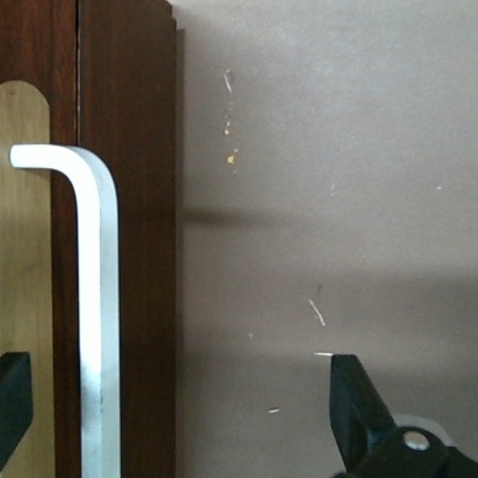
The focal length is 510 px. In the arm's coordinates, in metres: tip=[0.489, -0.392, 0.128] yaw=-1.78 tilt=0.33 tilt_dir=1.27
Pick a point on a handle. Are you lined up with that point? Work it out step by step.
Handle: pixel (99, 314)
Going straight down, the gripper lands at: (274, 267)
Gap right in the image ≈ -0.021 m
Gap up in the image ≈ 0.020 m (as if seen from straight overhead; perspective puts the point's pixel below the landing spot)
Image right, in the arm's axes = (cos(yaw), sin(yaw)) = (cos(-1.78), sin(-1.78)) = (-0.208, -0.978)
Image up, in the arm's axes = (-sin(yaw), cos(yaw)) = (0.978, -0.208)
Move = gap right × image right + gap up × image up = -0.021 × (-0.208, -0.978) + 0.020 × (0.978, -0.208) = (0.024, 0.016) m
New position = tip + move = (0.489, -0.392) + (0.024, 0.016) = (0.513, -0.376) m
Length of the move = √(0.024² + 0.016²) = 0.029 m
Lined up (within 0.02 m)? 0.029 ≥ 0.02, so no
